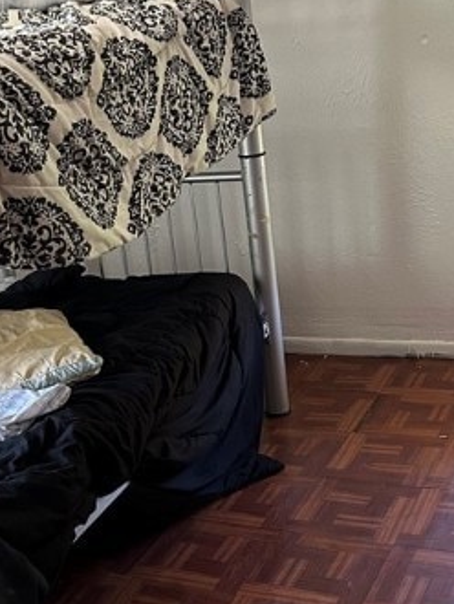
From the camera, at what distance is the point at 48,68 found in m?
2.00

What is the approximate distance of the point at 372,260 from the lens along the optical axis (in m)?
3.49

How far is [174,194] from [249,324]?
63 centimetres

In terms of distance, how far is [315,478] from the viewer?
275cm

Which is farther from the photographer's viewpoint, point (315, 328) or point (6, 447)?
point (315, 328)

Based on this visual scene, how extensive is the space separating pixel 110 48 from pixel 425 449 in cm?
133

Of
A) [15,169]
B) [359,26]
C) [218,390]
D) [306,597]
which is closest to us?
[15,169]

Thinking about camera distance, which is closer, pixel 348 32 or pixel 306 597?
pixel 306 597

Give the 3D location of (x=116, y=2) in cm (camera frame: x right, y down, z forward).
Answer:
(-26, -69, 257)

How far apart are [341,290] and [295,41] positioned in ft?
2.59

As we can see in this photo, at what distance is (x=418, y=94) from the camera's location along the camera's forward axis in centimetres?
329

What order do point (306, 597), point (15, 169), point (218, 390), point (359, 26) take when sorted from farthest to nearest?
point (359, 26)
point (218, 390)
point (306, 597)
point (15, 169)

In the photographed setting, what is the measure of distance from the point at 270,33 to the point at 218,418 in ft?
4.46

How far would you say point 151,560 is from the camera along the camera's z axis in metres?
2.44

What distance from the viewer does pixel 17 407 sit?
2.20 m

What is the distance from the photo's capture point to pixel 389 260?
11.4ft

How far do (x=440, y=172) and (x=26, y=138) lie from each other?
1.73m

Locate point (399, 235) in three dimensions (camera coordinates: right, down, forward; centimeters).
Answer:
(54, -21, 343)

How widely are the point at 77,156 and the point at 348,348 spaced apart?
174 centimetres

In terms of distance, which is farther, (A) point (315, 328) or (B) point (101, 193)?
(A) point (315, 328)

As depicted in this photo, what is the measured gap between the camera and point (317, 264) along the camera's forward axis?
358 centimetres

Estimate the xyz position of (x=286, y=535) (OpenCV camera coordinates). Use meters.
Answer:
(0.14, 0.54, 2.49)

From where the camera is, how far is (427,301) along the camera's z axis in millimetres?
3452
